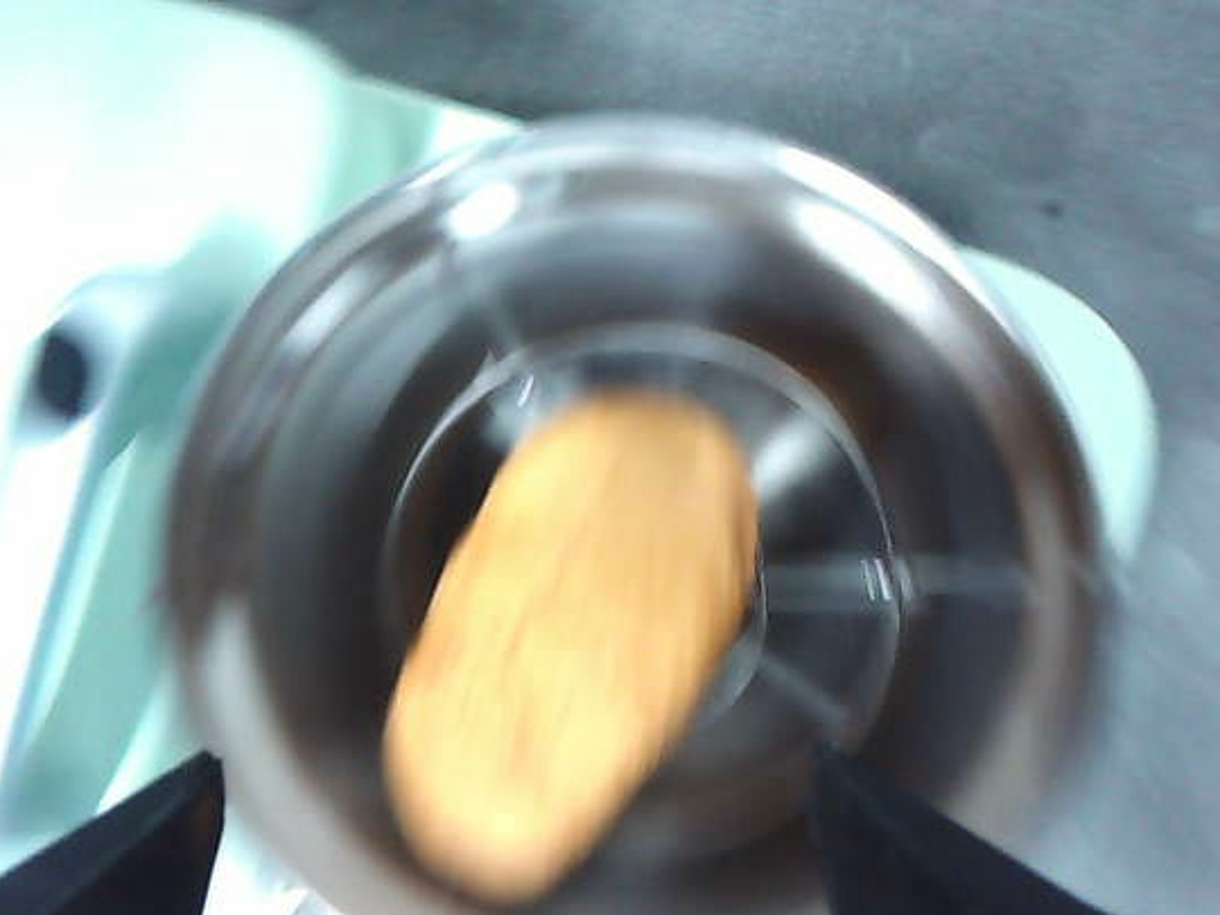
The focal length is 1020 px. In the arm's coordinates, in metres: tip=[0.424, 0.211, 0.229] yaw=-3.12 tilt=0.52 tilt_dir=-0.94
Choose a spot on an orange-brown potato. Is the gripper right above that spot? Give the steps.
Orange-brown potato: at (590, 597)
Spot straight below the gripper: (613, 727)
Gap right in the image: about -0.004 m
Gap up in the image: about 0.022 m
Image right, in the arm's axes = (cos(yaw), sin(yaw)) = (cos(-3.12), sin(-3.12)) = (-1.000, -0.022)
Image up, in the arm's axes = (-sin(yaw), cos(yaw)) = (0.022, -1.000)
Move = gap right * image right + gap up * image up = -0.004 * (-1.000, -0.022) + 0.022 * (0.022, -1.000) = (0.004, -0.022) m
New position = tip + move = (0.424, 0.211) + (0.004, -0.022) = (0.428, 0.189) m
Distance to move = sqrt(0.004^2 + (-0.022)^2) = 0.022 m
Lined up (within 0.02 m)? 0.022 >= 0.02, so no
